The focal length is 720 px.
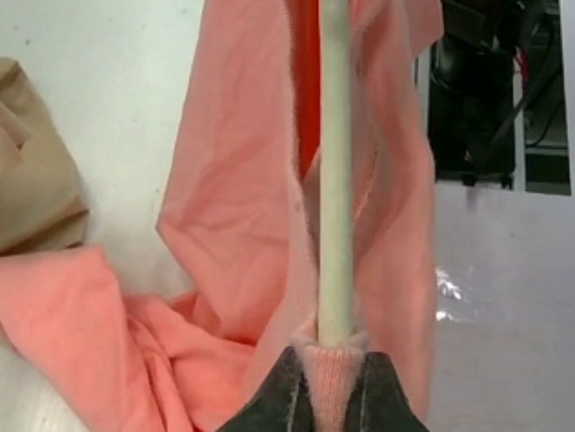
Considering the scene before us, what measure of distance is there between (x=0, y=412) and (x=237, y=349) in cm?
17.5

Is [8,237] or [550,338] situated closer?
[550,338]

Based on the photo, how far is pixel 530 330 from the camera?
0.496m

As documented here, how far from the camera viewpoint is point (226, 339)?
0.478 m

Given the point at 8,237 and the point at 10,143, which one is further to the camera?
the point at 8,237

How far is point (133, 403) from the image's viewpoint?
45.3 cm

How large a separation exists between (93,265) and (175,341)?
7.3 cm

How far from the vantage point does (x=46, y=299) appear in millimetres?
482

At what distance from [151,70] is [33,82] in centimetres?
10.1

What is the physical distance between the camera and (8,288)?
1.593 feet

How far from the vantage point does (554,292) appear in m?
0.509

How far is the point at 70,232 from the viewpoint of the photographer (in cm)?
56.0

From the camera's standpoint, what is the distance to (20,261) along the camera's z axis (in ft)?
1.635

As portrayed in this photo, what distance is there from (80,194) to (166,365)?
0.598 feet

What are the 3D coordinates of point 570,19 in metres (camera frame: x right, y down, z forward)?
(0.255, -0.177, 0.636)

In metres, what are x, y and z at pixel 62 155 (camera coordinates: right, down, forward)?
(-0.179, -0.047, 0.606)

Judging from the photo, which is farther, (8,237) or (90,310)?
(8,237)
